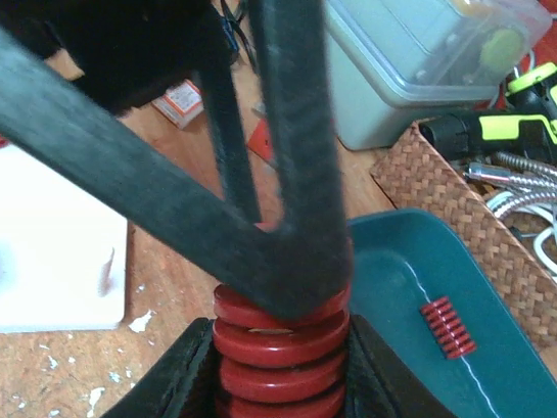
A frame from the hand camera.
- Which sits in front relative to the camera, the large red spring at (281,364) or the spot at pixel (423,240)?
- The large red spring at (281,364).
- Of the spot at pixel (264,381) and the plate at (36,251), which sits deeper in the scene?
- The plate at (36,251).
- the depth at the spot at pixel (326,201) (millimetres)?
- 63mm.
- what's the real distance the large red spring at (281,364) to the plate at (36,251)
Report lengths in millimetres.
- 245mm.
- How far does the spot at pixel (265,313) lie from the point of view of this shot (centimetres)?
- 7.3cm.
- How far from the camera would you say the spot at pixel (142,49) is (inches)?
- 4.6in.
